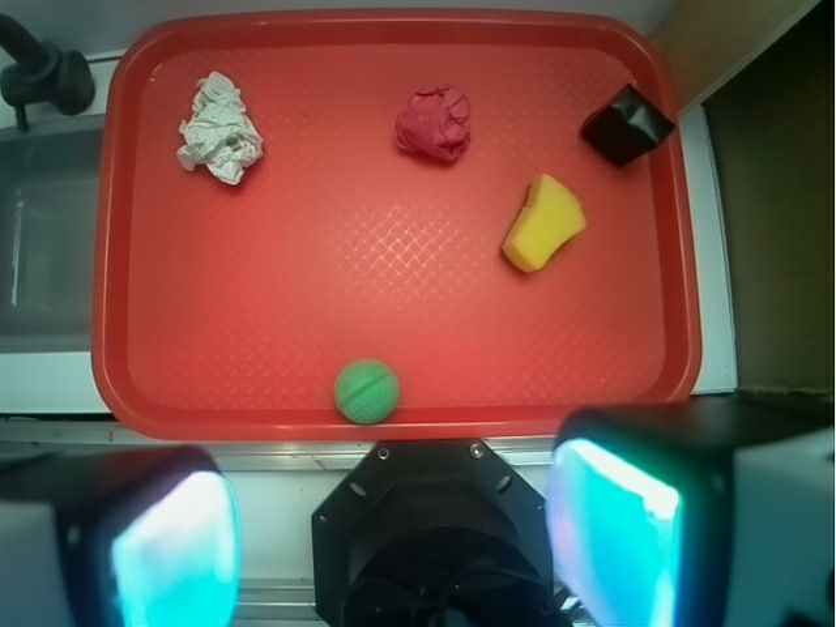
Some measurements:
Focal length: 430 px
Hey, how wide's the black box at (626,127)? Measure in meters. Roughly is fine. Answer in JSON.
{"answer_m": 0.05}
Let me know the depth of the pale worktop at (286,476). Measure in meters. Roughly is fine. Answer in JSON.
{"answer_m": 0.28}
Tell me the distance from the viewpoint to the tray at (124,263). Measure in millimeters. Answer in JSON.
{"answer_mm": 289}
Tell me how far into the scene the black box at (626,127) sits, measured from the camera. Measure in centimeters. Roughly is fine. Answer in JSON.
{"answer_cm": 26}
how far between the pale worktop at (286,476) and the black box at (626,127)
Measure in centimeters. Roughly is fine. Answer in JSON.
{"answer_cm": 32}
